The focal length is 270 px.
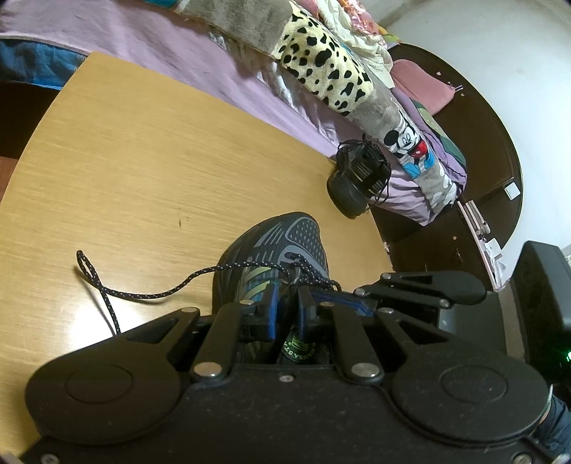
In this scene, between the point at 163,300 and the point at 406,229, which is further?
the point at 406,229

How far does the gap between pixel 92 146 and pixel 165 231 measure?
11.9 cm

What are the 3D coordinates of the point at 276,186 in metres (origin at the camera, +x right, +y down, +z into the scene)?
(-0.015, -0.065, 0.388)

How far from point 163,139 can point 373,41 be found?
143.0cm

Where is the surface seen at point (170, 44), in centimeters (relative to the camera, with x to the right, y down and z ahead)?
(-19.2, -30.6, 32.9)

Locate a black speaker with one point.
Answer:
(542,285)

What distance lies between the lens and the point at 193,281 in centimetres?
22.4

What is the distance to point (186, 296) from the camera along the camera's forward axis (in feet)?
0.697

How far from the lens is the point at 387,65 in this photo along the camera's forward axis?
4.582ft

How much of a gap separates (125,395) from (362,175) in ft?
1.562

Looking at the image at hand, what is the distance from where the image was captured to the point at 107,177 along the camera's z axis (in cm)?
20.6

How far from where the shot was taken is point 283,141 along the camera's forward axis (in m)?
0.480

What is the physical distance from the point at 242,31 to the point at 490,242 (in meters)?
1.408

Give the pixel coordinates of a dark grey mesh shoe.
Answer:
(285, 243)

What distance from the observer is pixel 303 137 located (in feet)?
1.930

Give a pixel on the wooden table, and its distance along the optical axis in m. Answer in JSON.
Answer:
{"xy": [142, 160], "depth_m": 0.243}

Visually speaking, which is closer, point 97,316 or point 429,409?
point 429,409

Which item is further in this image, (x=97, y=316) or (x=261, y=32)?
(x=261, y=32)

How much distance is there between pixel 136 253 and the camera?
19.8 centimetres

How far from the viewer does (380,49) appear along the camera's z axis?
122.2cm
